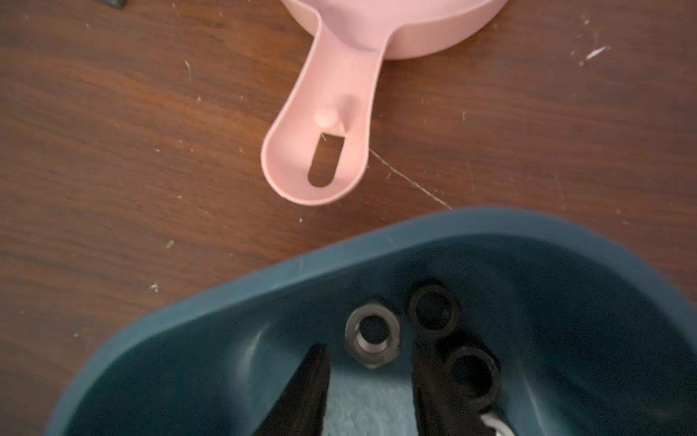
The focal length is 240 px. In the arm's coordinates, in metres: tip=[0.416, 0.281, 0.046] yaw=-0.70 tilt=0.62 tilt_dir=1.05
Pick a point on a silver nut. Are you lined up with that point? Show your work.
Silver nut: at (372, 337)
Where the gripper would land if lowered straight down: (376, 346)
Error right in the picture ≈ -0.001 m
Error up in the picture ≈ 0.003 m
Picture right, in the arm's axes = (cos(yaw), sin(yaw)) = (cos(-0.70), sin(-0.70)) = (0.765, -0.644)
Picture up, in the arm's axes = (-sin(yaw), cos(yaw)) = (0.644, 0.765)
Move = error right × picture right + error up × picture up = -0.001 × (0.765, -0.644) + 0.003 × (0.644, 0.765) = (0.001, 0.003) m
Target = tip + move = (0.416, 0.281) + (0.001, 0.003) = (0.417, 0.284) m
Length of the move = √(0.001² + 0.003²) = 0.003 m
Lined up (within 0.02 m)? 0.003 < 0.02, so yes
